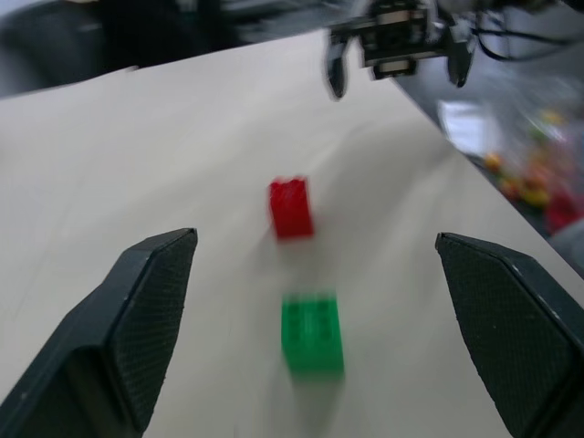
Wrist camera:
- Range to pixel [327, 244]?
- 28.5 cm
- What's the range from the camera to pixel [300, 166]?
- 36.8 cm
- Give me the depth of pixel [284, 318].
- 20.8 cm
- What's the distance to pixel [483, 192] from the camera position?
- 29.8 cm
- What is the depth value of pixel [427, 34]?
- 29.7 cm
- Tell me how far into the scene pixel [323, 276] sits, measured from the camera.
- 26.2 cm
